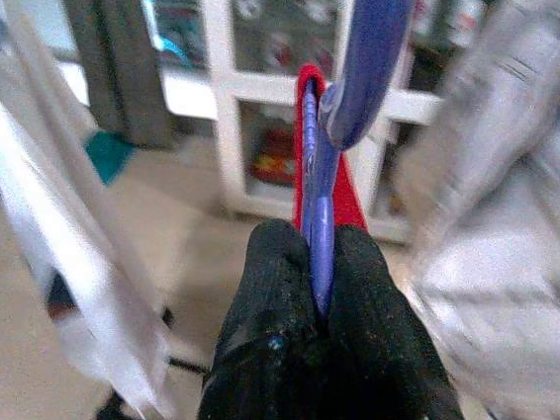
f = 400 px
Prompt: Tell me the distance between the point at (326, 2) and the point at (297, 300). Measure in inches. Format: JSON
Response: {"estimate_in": 33.4}

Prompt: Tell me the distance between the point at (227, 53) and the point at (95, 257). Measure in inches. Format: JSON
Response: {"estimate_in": 26.0}

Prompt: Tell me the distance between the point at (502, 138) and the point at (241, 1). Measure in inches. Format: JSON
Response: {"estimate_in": 26.8}

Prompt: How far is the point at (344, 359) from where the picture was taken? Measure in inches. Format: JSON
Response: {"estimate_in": 2.5}

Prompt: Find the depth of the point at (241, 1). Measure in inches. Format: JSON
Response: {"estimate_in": 32.3}

